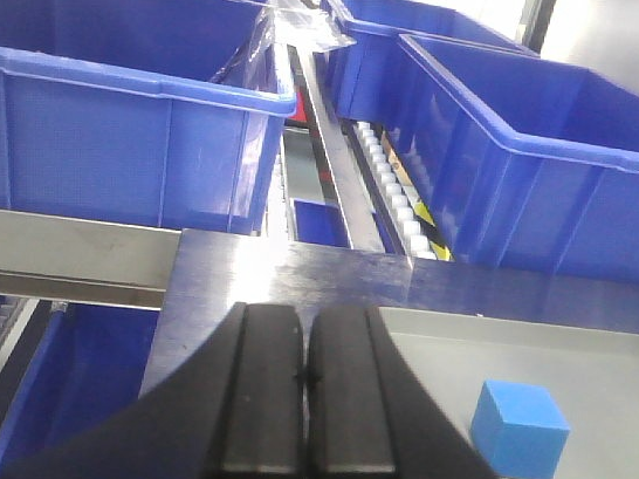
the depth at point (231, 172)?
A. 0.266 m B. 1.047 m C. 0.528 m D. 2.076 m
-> C.
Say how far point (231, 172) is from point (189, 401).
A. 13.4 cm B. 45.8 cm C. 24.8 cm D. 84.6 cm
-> B.
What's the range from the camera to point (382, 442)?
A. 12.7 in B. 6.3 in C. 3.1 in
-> C.
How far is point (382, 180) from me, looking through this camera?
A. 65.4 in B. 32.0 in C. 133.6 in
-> B.
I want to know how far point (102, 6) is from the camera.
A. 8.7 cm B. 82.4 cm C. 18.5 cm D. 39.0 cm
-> B.
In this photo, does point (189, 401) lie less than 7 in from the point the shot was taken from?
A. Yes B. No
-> A.
